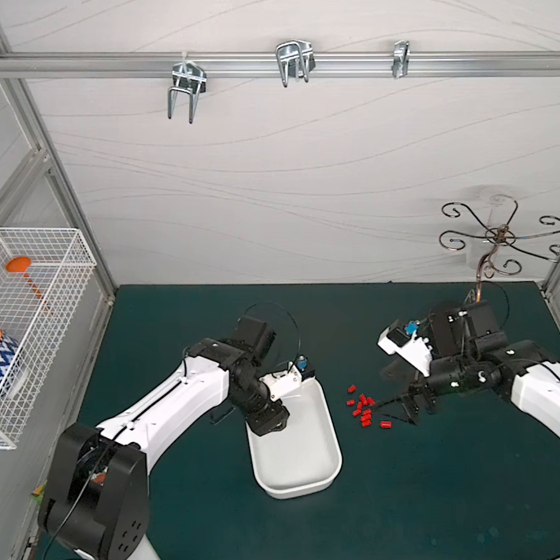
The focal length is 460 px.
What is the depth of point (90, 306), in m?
1.214
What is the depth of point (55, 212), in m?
1.024
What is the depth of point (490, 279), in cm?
95.3
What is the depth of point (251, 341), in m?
0.715
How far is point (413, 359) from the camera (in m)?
0.723
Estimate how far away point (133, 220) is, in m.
1.111
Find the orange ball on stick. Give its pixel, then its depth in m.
(18, 265), 0.812 m
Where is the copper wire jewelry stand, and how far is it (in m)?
(501, 240), 0.879 m
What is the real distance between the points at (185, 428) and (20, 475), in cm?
55.7
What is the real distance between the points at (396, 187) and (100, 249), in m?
0.737
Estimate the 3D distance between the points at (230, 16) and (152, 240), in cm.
55.5
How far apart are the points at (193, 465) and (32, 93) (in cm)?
76.0
